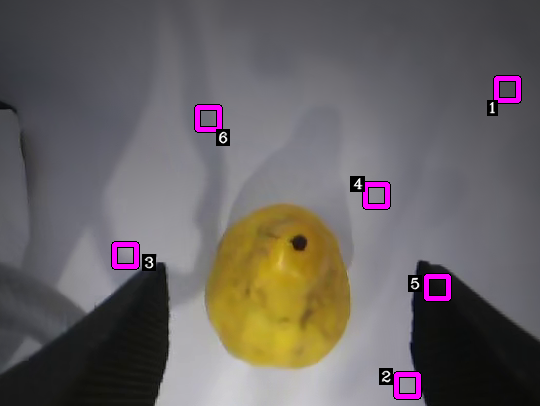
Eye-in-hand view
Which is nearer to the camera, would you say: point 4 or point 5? point 5
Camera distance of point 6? 0.284 m
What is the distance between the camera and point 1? 0.285 m
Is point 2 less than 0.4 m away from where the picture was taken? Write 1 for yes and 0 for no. 1
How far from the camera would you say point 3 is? 0.284 m
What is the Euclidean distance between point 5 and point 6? 0.204 m
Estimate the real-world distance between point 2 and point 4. 0.110 m
